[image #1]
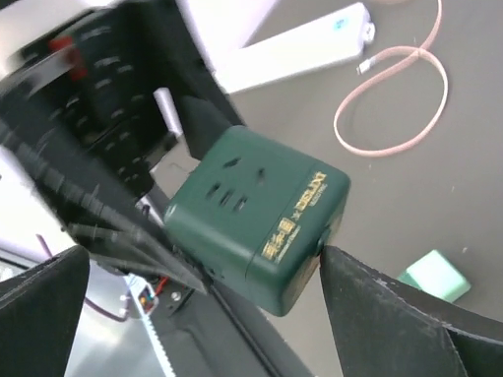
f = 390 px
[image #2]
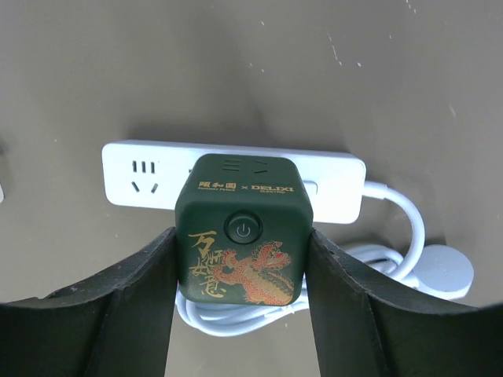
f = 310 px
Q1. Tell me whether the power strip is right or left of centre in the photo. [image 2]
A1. left

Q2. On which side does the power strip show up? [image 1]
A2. right

